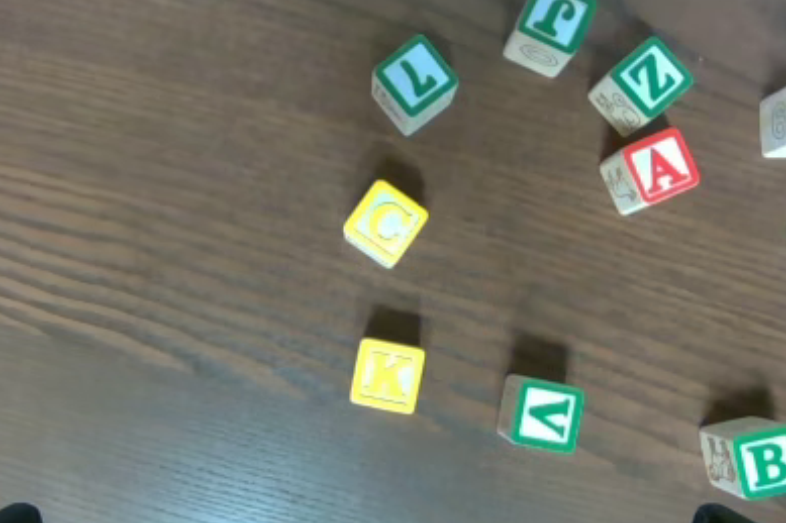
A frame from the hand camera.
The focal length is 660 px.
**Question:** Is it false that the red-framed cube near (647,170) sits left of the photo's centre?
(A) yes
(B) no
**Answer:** A

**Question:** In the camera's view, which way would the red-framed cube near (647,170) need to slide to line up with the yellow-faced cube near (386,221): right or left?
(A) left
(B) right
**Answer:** A

